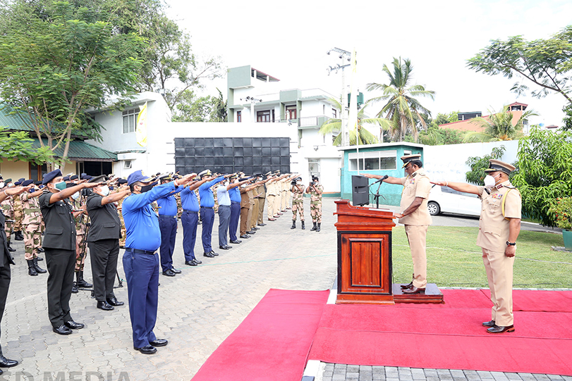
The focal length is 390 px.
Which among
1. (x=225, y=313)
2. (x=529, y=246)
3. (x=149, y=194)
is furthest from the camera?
(x=529, y=246)

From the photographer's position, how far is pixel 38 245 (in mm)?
8446

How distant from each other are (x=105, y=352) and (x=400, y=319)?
3451mm

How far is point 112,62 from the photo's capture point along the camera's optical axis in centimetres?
1869

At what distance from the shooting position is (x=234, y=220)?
38.1ft

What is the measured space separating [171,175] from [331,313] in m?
9.08

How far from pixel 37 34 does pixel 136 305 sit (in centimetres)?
1707

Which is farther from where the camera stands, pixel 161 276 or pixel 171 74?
pixel 171 74

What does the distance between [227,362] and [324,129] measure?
93.4 feet

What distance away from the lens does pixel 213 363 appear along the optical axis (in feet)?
12.9

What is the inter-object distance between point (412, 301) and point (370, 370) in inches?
81.9

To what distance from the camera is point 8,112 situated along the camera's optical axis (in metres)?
18.8

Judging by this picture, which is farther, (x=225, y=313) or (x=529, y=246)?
(x=529, y=246)

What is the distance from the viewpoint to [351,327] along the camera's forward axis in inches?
182

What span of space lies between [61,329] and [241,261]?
4473 mm

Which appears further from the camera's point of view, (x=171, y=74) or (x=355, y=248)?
(x=171, y=74)

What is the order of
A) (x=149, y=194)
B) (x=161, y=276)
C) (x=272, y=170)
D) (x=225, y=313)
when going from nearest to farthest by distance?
1. (x=149, y=194)
2. (x=225, y=313)
3. (x=161, y=276)
4. (x=272, y=170)

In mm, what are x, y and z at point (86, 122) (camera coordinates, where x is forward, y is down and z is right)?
(23341, -4071, -11878)

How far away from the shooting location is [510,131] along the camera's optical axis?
2933cm

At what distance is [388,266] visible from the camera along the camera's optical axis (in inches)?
214

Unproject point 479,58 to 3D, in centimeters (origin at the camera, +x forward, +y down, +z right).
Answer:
(1918, -640, 933)

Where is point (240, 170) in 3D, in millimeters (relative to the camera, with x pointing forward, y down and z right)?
(23165, -1203, -2700)

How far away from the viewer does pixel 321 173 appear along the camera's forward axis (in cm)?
3100
